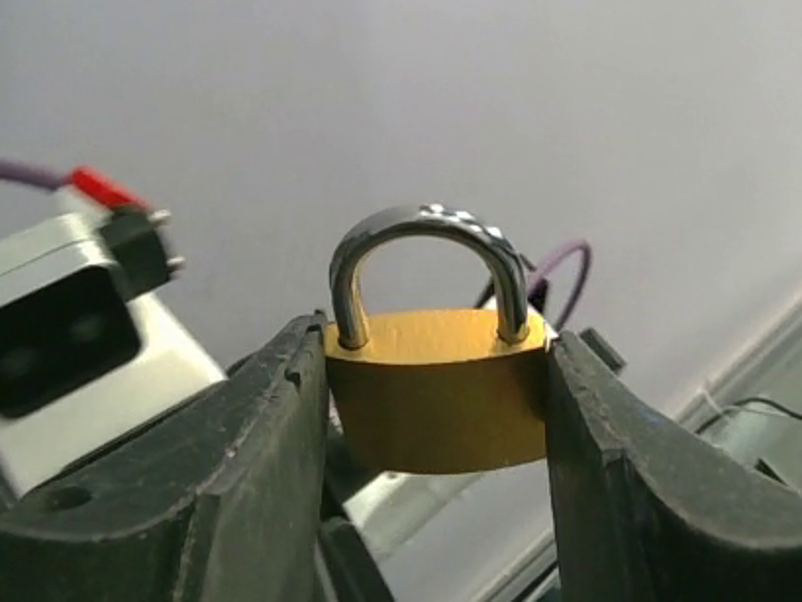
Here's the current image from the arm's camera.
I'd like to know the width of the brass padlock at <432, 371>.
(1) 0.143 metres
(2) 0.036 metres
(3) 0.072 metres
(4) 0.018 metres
(2) 0.036 metres
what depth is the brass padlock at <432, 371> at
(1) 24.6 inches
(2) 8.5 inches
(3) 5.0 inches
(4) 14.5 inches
(3) 5.0 inches
